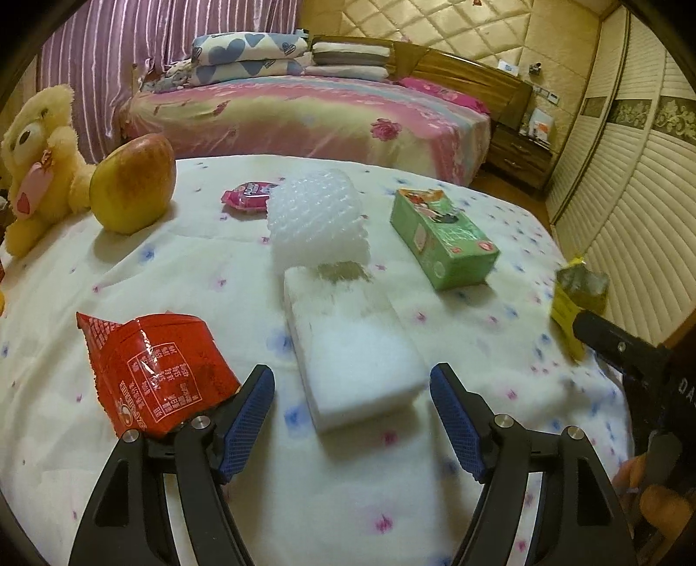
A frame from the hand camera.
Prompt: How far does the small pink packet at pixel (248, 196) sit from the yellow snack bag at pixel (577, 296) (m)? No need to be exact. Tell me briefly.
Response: Around 0.27 m.

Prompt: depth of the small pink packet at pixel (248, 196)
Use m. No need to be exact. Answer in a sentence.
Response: It's roughly 0.21 m from the lens.

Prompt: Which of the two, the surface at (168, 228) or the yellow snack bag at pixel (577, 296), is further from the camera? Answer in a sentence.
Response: The surface at (168, 228) is the more distant one.

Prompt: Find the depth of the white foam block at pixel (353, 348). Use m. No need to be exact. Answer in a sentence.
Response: The white foam block at pixel (353, 348) sits about 0.12 m away.

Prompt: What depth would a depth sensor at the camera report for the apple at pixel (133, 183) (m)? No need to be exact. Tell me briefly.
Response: 0.15 m.

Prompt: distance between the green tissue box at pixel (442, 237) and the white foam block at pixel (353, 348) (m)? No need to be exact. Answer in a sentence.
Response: I'd say 0.10 m.

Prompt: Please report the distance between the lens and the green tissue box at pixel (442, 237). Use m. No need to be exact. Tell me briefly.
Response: About 0.17 m.

